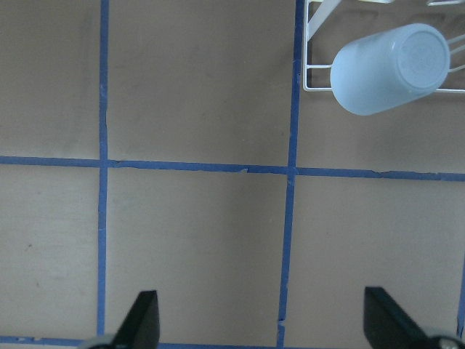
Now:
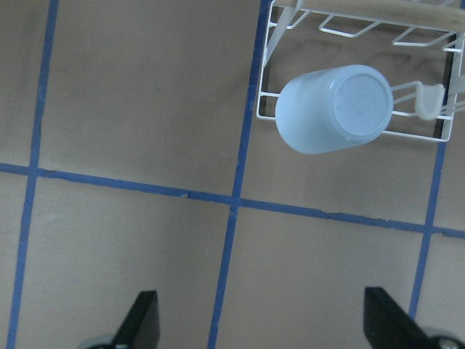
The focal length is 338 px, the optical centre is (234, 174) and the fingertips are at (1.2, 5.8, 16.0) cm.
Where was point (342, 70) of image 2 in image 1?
[402, 30]
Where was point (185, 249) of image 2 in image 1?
[250, 220]
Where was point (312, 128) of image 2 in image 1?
[376, 87]
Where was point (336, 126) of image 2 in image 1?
[402, 81]
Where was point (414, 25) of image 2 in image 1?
out of view
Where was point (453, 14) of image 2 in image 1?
out of view
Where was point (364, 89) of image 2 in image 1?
[424, 45]
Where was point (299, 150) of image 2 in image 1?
[356, 112]
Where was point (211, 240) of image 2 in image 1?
[272, 209]
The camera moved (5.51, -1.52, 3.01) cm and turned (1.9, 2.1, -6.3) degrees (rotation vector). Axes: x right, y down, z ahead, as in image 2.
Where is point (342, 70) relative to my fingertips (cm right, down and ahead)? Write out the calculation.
In image 1: (402, 30)
Lens distortion: small
Without the rotation = (402, 30) rotated by (-1.9, -2.1, 6.3) degrees = (399, 63)
Disparity in x = 399 - 342 = 57 px
Pixels from centre = 399 - 234 = 165 px
Depth = (focal length * move right - pixels from centre * move ahead) / disparity = (338 * 5.51 - 165 * 3.01) / 57 = (1862.38 - 496.65) / 57 = 1365.73 / 57 = 24.0 cm
Right of the camera = (x - centre x) * depth / focal length = (342 - 234) * 24.0 / 338 = 7.7 cm
Down from the camera = (y - centre y) * depth / focal length = (70 - 174) * 24.0 / 338 = -7.4 cm
From the fingertips = (right, down, depth) - fingertips = (7.7, -7.4, 24.0) - (1.2, 5.8, 16.0) = (6.5, -13.2, 8.0) cm
Between the fingers? no
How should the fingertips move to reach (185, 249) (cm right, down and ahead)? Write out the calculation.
In image 1: (250, 220)
Lens distortion: small
Without the rotation = (250, 220) rotated by (-1.9, -2.1, 6.3) degrees = (232, 232)
Disparity in x = 232 - 185 = 47 px
Pixels from centre = 232 - 234 = -2 px
Depth = (focal length * move right - pixels from centre * move ahead) / disparity = (338 * 5.51 - (-2) * 3.01) / 47 = (1862.38 - (-6.02)) / 47 = 1868.4 / 47 = 39.8 cm
Right of the camera = (x - centre x) * depth / focal length = (185 - 234) * 39.8 / 338 = -5.8 cm
Down from the camera = (y - centre y) * depth / focal length = (249 - 174) * 39.8 / 338 = 8.8 cm
From the fingertips = (right, down, depth) - fingertips = (-5.8, 8.8, 39.8) - (1.2, 5.8, 16.0) = (-7.0, 3.0, 23.8) cm
Between the fingers? no
